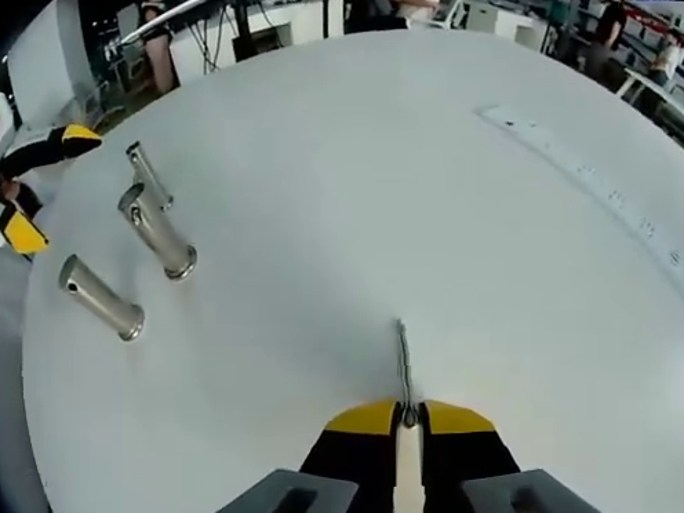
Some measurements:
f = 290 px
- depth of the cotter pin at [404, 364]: 127 millimeters
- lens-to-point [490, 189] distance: 192 millimeters
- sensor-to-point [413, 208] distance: 184 millimeters
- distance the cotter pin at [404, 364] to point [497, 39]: 910 millimeters
